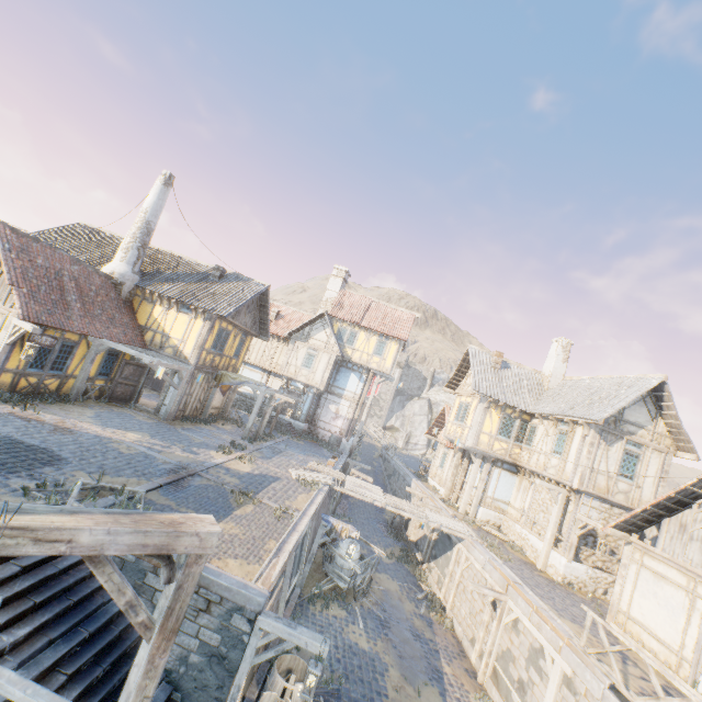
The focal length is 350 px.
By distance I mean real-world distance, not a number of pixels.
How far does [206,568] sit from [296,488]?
738 centimetres

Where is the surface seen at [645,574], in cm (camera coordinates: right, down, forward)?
(998, 756, 1189)

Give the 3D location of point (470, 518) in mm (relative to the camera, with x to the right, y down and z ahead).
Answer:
(6739, 9472, 19875)

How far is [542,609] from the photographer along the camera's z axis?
36.8ft

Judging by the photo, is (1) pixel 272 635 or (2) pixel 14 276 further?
(2) pixel 14 276

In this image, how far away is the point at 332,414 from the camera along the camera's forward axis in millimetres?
28516

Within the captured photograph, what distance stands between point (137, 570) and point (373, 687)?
7839 mm

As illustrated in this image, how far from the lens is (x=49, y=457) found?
9.50m

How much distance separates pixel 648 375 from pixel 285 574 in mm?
17695

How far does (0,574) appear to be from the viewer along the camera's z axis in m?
5.57

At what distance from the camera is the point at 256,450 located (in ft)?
59.6

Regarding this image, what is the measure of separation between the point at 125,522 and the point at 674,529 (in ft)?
51.8

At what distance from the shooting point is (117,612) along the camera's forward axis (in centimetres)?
688

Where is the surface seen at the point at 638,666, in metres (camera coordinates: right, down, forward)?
(8.28, 9.07, 10.09)

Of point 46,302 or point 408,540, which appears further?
point 408,540

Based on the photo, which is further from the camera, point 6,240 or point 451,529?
point 451,529

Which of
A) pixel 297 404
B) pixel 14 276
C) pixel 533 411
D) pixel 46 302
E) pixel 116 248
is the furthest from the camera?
pixel 297 404

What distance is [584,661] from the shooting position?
916 cm

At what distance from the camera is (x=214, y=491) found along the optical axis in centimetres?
1131

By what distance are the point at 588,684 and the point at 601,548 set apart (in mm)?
6642

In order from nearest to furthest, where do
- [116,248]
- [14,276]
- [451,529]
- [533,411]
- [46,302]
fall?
[14,276]
[46,302]
[451,529]
[533,411]
[116,248]

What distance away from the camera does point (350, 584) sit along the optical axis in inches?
547

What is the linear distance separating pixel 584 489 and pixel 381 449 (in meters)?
27.7
